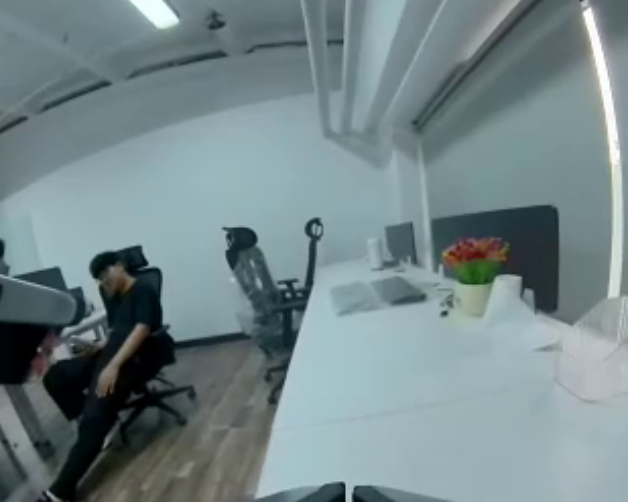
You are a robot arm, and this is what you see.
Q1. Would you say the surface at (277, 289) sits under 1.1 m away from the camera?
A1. No

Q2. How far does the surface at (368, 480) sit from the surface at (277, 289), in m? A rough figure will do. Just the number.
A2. 2.0

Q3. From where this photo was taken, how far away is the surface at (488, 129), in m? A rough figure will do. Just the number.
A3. 1.3

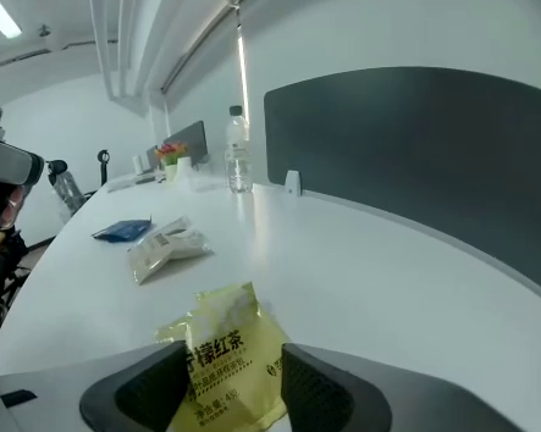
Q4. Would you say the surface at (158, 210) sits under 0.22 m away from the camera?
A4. No

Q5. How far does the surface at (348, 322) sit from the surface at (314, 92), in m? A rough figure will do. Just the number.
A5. 0.4

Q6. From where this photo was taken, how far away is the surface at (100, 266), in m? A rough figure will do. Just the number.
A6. 0.2

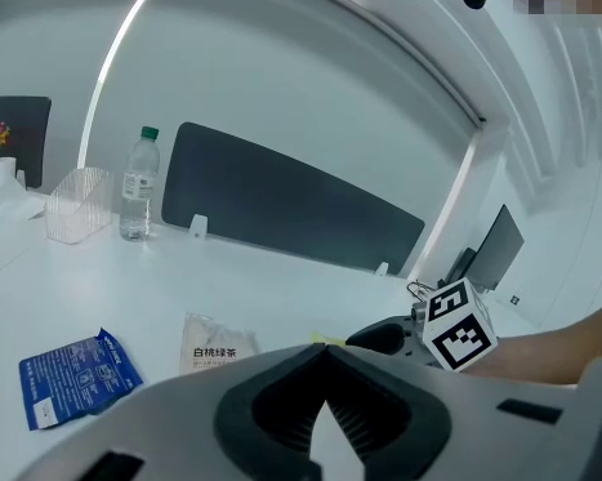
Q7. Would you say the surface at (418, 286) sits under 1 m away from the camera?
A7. Yes

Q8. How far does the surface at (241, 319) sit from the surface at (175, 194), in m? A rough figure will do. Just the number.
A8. 0.3

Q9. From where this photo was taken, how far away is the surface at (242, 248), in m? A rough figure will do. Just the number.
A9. 0.5

